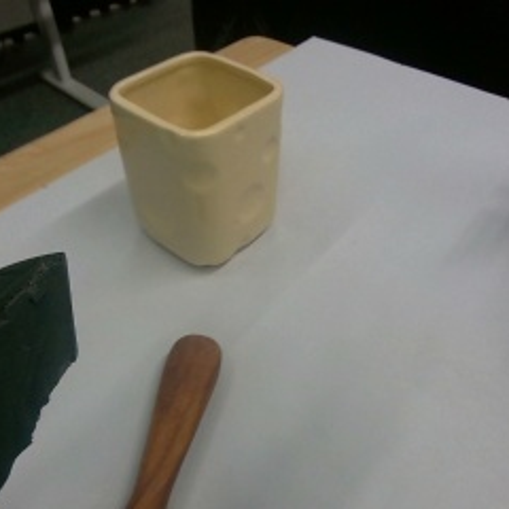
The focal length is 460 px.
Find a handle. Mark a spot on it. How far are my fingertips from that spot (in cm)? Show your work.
Where the fingertips would meet: pixel (297, 263), depth ~ 11.2 cm
Handle: pixel (196, 355), depth ~ 25.4 cm
Forward = object depth - fingertip depth = 25.4 - 11.2 = 14.2 cm
Right of the fingertips ~ -4.3 cm
Down from the fingertips ~ 5.3 cm
Total distance = sqrt(forward**2 + right**2 + down**2) = sqrt(14.2**2 + (-4.3)**2 + 5.3**2) = 15.8 cm
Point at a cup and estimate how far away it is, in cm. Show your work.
Location: (196, 107)
Opposite edges: (196, 51), (196, 264)
Apparent size = 264 - 51 = 213 px
Physical size ~ 13.9 cm
Distance = focal length * physical size / apparent size = 460 * 13.9 / 213 = 30.0 cm
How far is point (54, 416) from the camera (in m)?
0.248
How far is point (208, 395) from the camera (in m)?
0.246
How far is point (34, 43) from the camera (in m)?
2.027
